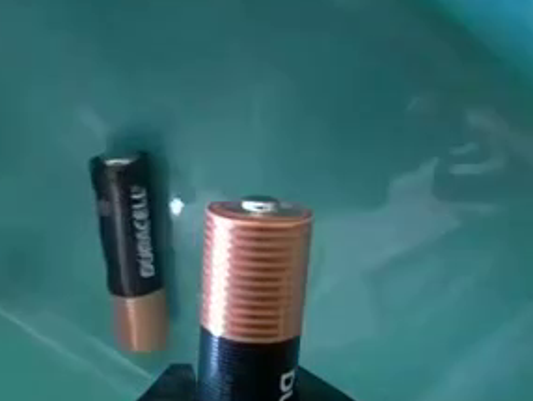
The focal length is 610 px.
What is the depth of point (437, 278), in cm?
14.6
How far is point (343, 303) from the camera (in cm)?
15.4
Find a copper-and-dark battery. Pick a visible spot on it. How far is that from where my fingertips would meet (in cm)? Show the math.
Where the fingertips would meet: at (240, 394), depth ~ 11.0 cm
Copper-and-dark battery: at (258, 226), depth ~ 7.5 cm
Forward = object depth - fingertip depth = 7.5 - 11.0 = -3.5 cm
Right of the fingertips ~ -0.1 cm
Down from the fingertips ~ -2.7 cm
Total distance = sqrt(forward**2 + right**2 + down**2) = sqrt((-3.5)**2 + (-0.1)**2 + (-2.7)**2) = 4.4 cm
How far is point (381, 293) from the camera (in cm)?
15.1
